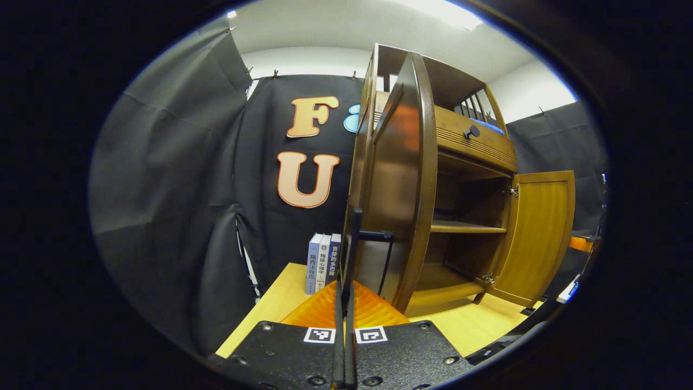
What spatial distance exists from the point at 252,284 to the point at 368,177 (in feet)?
3.45

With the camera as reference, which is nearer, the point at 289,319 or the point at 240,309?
the point at 289,319

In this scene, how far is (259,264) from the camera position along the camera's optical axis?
90.1cm

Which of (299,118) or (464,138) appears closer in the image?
(464,138)

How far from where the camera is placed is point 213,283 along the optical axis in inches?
20.33

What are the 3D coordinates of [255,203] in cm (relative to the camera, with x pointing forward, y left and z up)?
(86.4, 49.6, -3.9)

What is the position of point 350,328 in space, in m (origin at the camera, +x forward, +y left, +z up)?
(0.065, -0.003, -0.077)

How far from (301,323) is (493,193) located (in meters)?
0.76

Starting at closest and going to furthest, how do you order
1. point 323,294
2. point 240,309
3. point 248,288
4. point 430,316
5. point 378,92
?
point 323,294 → point 378,92 → point 430,316 → point 240,309 → point 248,288

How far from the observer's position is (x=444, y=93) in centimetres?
65.5

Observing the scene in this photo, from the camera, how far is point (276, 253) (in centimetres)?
93.2

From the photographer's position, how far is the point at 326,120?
0.87 meters

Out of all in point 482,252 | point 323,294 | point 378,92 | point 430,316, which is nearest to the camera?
point 323,294

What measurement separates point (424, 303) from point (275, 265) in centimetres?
86.8

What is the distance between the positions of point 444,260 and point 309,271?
68.8 cm

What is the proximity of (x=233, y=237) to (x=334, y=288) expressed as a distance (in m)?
0.86

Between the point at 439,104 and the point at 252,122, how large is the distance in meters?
1.09

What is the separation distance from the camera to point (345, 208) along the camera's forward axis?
0.90 metres

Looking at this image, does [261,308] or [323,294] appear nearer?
[323,294]

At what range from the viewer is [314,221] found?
2.977 ft

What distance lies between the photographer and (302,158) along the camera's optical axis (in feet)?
2.86

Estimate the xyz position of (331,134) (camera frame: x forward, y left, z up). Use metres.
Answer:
(0.875, 0.076, 0.386)

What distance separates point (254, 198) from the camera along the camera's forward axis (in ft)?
2.82
